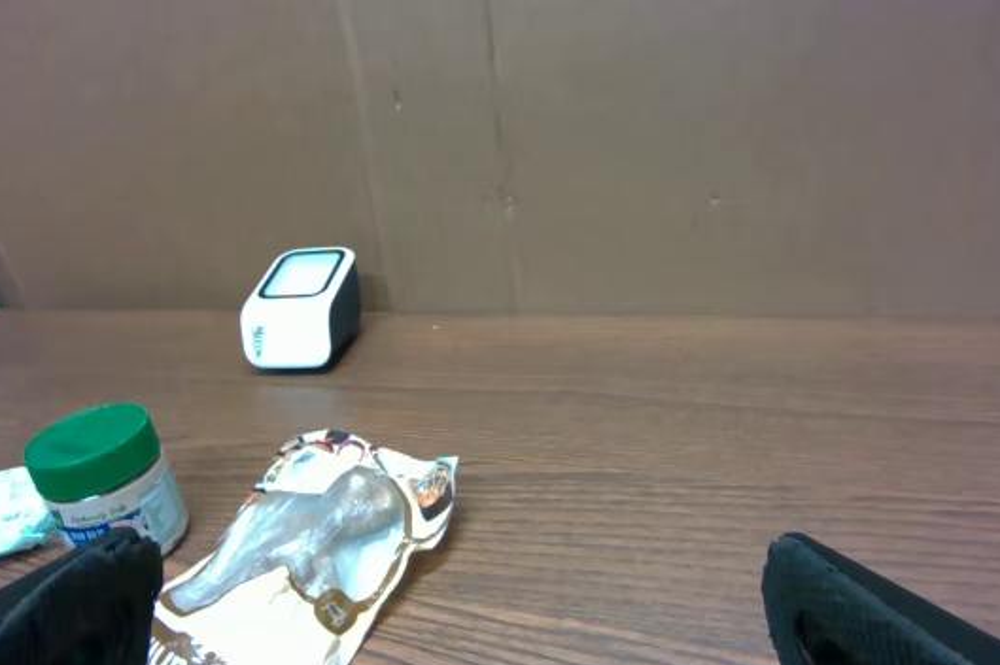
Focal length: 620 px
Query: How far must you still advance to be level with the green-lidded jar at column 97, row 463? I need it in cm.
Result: 19.8
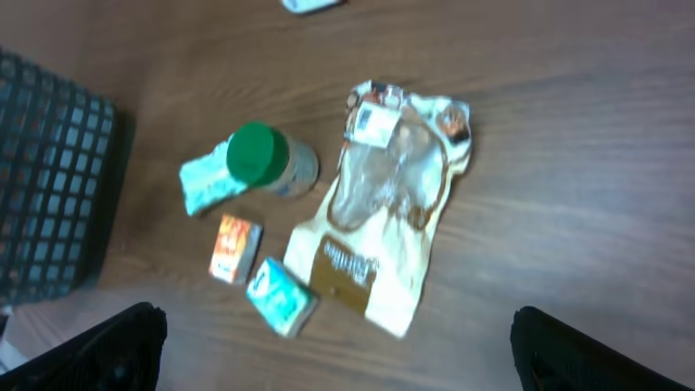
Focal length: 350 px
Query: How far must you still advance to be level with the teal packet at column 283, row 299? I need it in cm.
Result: 22.2
